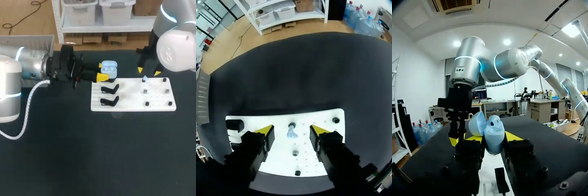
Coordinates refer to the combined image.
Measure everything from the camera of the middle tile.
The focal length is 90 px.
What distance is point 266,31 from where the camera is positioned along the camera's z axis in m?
1.106

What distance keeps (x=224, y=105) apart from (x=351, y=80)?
34.4cm

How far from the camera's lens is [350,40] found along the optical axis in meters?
0.155

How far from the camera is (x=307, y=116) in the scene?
0.153 meters

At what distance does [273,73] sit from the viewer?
182mm

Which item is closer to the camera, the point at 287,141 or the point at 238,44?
the point at 287,141

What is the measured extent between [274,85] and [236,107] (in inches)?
4.90

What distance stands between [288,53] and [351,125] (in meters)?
0.209

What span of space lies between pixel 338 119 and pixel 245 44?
5.944 feet

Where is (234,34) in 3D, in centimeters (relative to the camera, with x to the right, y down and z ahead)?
(-154.1, -161.0, 137.3)

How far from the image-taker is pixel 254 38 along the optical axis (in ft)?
3.857

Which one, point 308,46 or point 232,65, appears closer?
point 308,46

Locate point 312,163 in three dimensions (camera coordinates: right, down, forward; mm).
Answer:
(37, 139, 139)

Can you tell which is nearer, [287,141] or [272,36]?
[287,141]

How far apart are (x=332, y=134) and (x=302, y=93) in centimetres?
10.0

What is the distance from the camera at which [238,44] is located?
49.73 inches

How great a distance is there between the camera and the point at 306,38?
0.177 metres

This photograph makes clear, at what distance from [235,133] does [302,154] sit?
0.575 ft

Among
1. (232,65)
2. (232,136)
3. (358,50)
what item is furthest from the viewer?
(232,65)

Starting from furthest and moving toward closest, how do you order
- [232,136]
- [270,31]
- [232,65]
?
1. [270,31]
2. [232,65]
3. [232,136]

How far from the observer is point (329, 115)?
5.74 inches

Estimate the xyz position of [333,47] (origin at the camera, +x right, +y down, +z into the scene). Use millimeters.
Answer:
(94, -120, 162)

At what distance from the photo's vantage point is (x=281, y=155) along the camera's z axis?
15.3 cm
